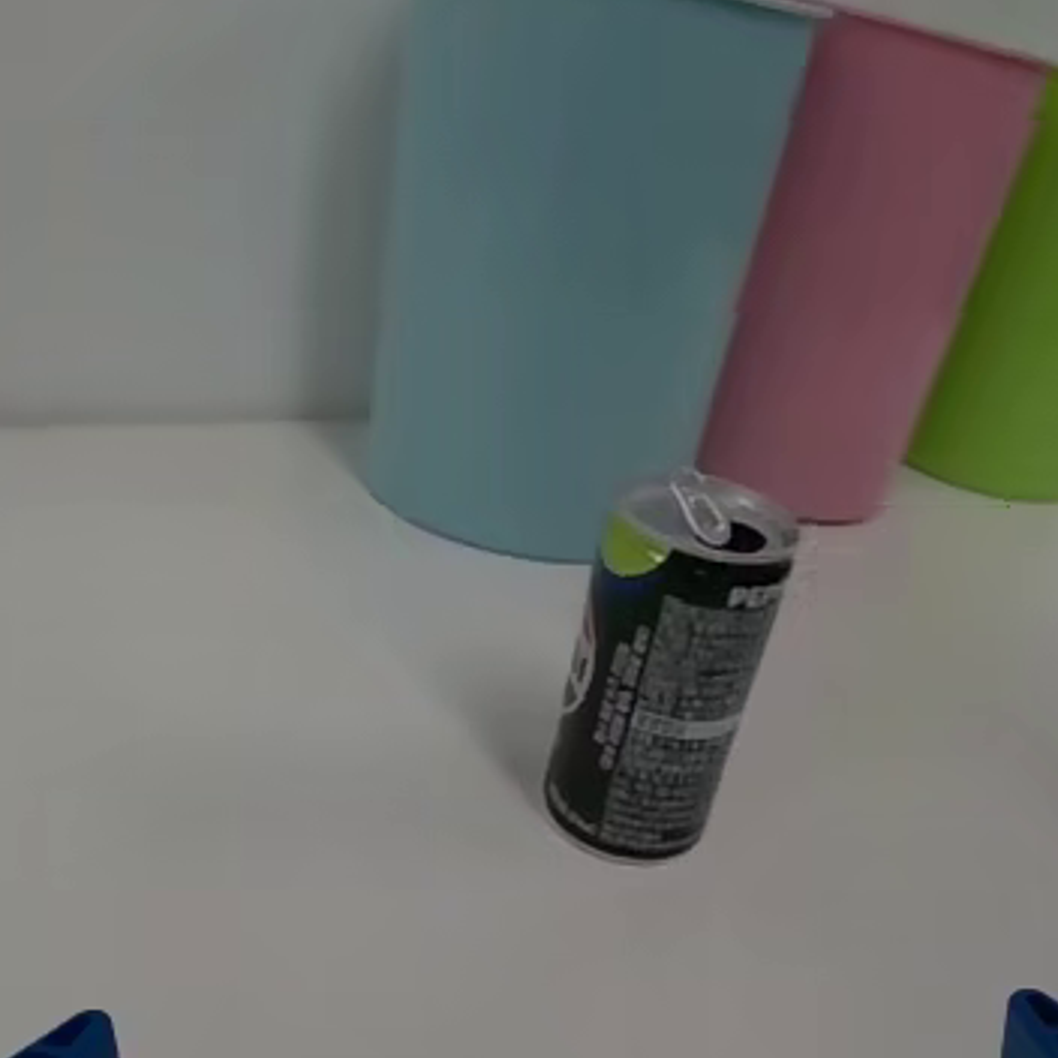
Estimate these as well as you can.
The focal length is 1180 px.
Any idea how wide the can is (cm)? Roughly is fine.
I'd put it at 5 centimetres.
